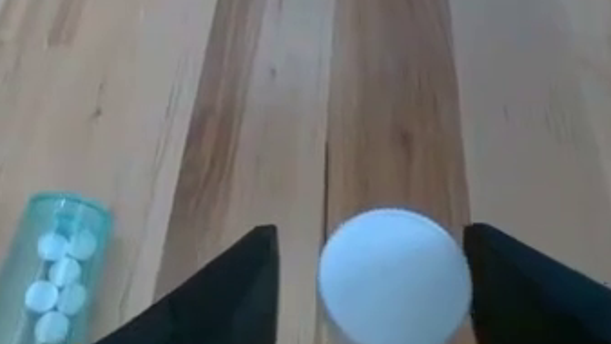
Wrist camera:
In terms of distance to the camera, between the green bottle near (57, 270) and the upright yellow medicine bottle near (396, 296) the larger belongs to the green bottle.
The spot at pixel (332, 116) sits 19.4 cm from the camera.
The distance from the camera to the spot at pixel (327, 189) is 17.9 cm.
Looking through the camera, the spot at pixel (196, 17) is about 21.7 cm away.
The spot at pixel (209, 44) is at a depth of 21.0 cm.
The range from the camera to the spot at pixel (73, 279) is 16.0 cm.
